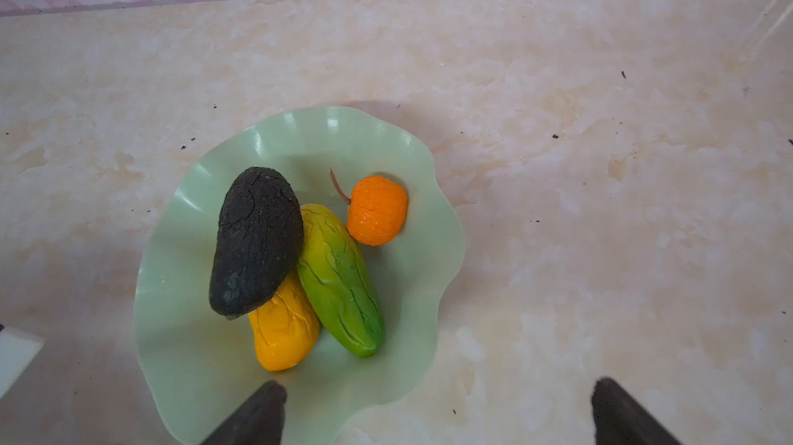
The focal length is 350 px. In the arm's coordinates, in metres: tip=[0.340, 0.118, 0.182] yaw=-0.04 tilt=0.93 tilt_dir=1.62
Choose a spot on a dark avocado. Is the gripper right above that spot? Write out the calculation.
Dark avocado: at (261, 232)
Where the gripper would land: (461, 389)
Offset right in the picture ≈ -0.114 m
Offset up in the picture ≈ 0.083 m
Picture right, in the arm's axes = (cos(yaw), sin(yaw)) = (cos(-0.04), sin(-0.04)) = (0.999, -0.040)
Picture up, in the arm's axes = (-sin(yaw), cos(yaw)) = (0.040, 0.999)
Move = offset right × picture right + offset up × picture up = -0.114 × (0.999, -0.040) + 0.083 × (0.040, 0.999) = (-0.111, 0.087) m
New position = tip + move = (0.340, 0.118) + (-0.111, 0.087) = (0.229, 0.205) m
Distance to move = √((-0.111)² + 0.087²) = 0.141 m
Lined up (within 0.02 m)? 0.141 ≥ 0.02, so no
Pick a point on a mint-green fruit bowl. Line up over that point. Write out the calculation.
Mint-green fruit bowl: at (198, 363)
Where the gripper would land: (461, 389)
Offset right in the picture ≈ -0.172 m
Offset up in the picture ≈ 0.017 m
Picture right, in the arm's axes = (cos(yaw), sin(yaw)) = (cos(-0.04), sin(-0.04)) = (0.999, -0.040)
Picture up, in the arm's axes = (-sin(yaw), cos(yaw)) = (0.040, 0.999)
Move = offset right × picture right + offset up × picture up = -0.172 × (0.999, -0.040) + 0.017 × (0.040, 0.999) = (-0.171, 0.024) m
New position = tip + move = (0.340, 0.118) + (-0.171, 0.024) = (0.169, 0.142) m
Distance to move = √((-0.171)² + 0.024²) = 0.173 m
Lined up to begin with (within 0.02 m)? 0.173 ≥ 0.02, so no
